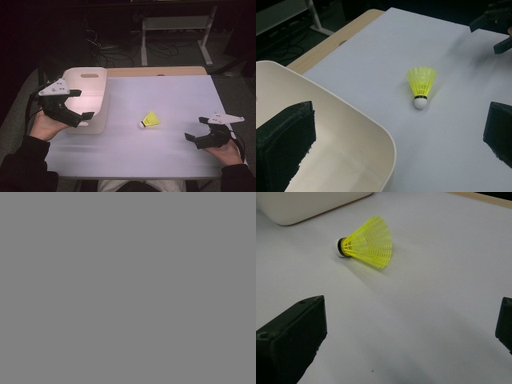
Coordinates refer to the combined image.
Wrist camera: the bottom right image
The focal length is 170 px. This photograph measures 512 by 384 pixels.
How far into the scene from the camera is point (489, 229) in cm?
27.9

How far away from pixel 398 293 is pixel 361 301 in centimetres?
4.5

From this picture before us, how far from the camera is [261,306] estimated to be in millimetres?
214

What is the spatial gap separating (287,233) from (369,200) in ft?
0.636

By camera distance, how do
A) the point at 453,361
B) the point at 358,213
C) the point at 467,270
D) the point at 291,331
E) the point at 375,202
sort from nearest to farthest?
the point at 291,331
the point at 453,361
the point at 467,270
the point at 358,213
the point at 375,202

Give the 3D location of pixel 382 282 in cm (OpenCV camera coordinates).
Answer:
(-0.2, -0.8, 22.1)

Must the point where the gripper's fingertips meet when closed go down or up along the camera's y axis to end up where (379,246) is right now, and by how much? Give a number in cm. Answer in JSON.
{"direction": "up", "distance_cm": 6.1}

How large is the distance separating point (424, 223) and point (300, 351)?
301mm

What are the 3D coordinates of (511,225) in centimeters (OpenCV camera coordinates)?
(21.8, -10.7, 28.2)

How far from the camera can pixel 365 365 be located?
15.4cm

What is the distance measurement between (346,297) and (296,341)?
14.5 cm

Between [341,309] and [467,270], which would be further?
[467,270]

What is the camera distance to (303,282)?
0.773 ft

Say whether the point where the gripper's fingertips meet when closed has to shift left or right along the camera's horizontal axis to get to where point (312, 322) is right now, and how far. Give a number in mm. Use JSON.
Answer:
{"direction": "left", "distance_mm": 45}

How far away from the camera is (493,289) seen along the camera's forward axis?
195mm

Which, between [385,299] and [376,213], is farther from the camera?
[376,213]

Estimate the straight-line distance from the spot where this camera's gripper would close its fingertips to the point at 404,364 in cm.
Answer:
7.1

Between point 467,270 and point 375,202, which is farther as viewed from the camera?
point 375,202

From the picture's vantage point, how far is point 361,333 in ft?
0.576

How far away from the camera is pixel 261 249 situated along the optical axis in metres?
0.300

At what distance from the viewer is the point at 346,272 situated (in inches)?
9.46

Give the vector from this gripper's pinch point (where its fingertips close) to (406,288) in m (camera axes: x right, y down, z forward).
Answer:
(0.013, -0.006, 0.098)

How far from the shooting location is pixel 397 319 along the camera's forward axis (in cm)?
18.1

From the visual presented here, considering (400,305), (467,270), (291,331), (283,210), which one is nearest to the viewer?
(291,331)

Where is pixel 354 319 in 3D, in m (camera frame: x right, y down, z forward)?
(-0.031, 0.034, 0.187)

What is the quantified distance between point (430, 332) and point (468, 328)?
0.125 ft

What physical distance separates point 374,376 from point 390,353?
0.023 metres
